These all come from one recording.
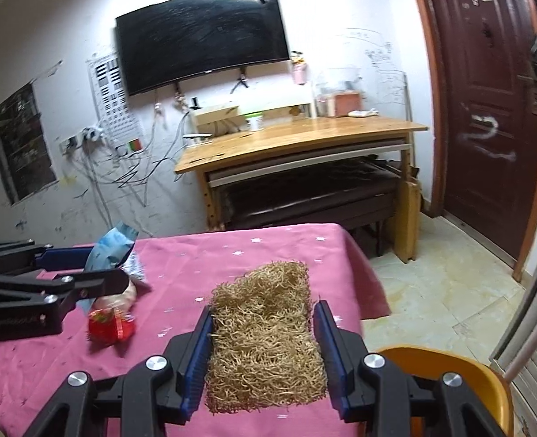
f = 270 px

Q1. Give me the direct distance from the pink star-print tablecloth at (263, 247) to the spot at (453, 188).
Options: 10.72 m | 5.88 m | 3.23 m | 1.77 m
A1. 1.77 m

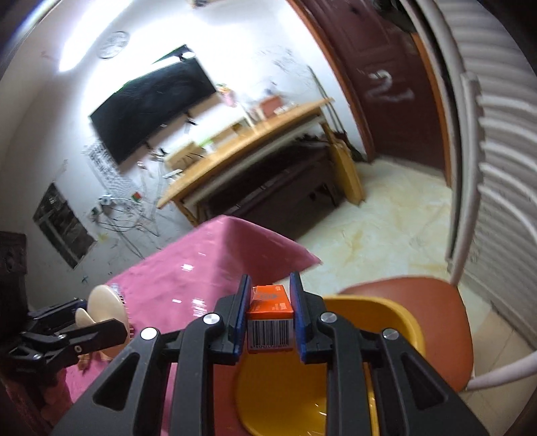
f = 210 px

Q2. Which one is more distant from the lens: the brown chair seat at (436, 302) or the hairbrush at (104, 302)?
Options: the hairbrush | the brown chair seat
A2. the brown chair seat

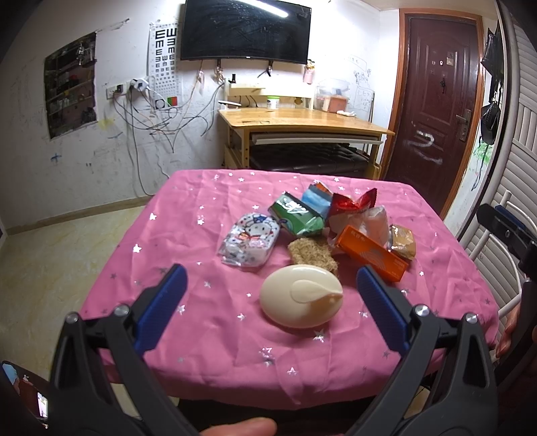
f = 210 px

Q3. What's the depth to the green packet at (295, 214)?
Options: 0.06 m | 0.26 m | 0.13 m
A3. 0.26 m

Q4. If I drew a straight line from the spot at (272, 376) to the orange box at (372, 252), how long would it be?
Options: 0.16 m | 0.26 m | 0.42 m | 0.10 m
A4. 0.16 m

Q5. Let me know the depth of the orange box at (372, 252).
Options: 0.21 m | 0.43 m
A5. 0.21 m

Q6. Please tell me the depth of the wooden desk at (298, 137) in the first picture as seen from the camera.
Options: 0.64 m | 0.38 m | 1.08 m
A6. 1.08 m

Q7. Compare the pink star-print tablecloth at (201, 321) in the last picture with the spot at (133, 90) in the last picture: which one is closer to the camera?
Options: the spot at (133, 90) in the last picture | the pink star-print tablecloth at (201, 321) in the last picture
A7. the pink star-print tablecloth at (201, 321) in the last picture

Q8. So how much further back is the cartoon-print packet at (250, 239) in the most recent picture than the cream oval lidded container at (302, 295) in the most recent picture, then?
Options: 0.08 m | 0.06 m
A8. 0.08 m

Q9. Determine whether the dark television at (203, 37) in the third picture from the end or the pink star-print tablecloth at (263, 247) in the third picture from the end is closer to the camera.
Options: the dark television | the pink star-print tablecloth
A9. the pink star-print tablecloth

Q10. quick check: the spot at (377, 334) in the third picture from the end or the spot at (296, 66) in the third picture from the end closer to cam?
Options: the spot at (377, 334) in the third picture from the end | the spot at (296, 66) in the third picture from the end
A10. the spot at (377, 334) in the third picture from the end

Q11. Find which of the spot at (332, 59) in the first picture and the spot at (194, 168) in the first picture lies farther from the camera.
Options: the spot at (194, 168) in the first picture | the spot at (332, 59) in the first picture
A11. the spot at (332, 59) in the first picture

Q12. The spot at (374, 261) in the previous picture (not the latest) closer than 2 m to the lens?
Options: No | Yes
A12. Yes

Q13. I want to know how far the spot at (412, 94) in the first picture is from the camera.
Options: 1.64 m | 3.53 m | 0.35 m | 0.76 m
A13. 1.64 m

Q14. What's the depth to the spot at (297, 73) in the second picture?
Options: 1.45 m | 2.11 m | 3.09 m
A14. 1.45 m

